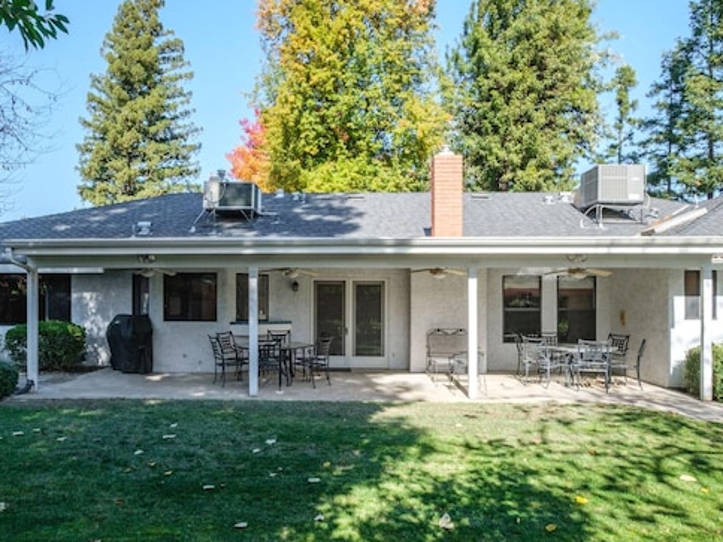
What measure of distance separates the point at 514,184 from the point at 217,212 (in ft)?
51.4

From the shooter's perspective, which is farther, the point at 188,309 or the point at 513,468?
the point at 188,309

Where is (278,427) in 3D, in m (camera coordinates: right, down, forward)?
(-1.13, 2.13, 7.72)

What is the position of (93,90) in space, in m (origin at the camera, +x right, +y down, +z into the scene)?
(-15.40, -10.37, 32.40)

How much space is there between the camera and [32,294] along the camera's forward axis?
10.1m

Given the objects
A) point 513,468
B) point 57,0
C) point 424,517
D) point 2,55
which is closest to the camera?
point 57,0

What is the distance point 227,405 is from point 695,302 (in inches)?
346

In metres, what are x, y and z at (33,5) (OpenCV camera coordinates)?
(-2.13, -1.73, 3.66)

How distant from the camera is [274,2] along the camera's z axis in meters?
23.2

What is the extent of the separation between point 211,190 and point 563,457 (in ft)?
31.2

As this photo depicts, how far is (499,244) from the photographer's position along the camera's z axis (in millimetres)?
9399

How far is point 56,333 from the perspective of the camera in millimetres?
12291

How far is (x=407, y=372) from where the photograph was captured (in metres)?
12.7

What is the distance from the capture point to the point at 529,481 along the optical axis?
570 cm

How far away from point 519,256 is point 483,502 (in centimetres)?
545

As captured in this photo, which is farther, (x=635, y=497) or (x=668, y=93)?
(x=668, y=93)

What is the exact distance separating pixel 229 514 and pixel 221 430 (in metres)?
2.86

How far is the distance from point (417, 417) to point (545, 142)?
19.4m

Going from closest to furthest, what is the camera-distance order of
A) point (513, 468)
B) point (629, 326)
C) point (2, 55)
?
point (513, 468) < point (2, 55) < point (629, 326)

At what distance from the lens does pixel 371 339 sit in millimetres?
13279

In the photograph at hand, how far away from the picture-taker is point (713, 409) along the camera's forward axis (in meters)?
9.13

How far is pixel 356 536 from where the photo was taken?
14.4 feet
